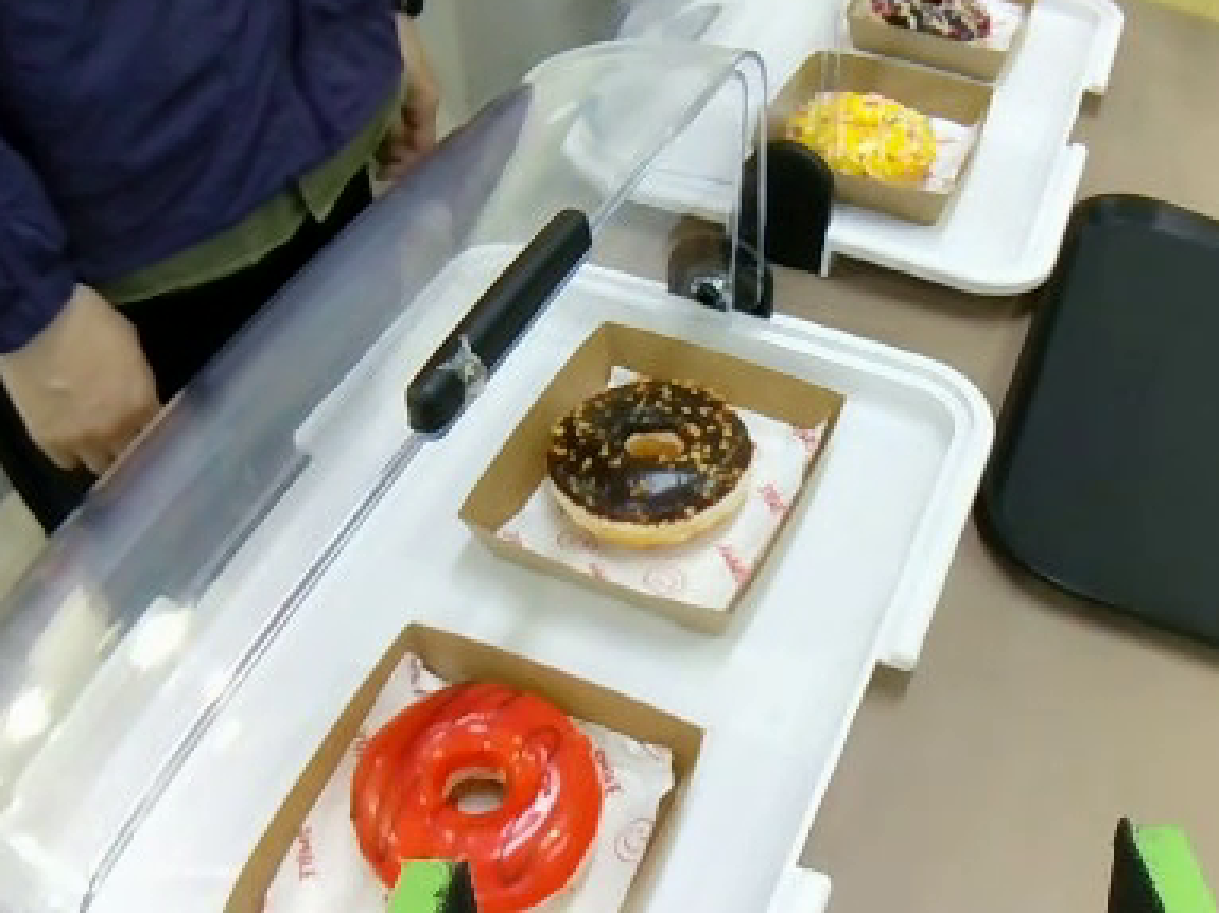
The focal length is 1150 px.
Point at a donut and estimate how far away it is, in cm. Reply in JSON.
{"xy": [475, 730], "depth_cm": 41.0}
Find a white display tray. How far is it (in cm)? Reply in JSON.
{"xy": [994, 243], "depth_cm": 67.0}
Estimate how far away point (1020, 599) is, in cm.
50.9
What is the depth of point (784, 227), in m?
0.619
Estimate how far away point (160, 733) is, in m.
0.259
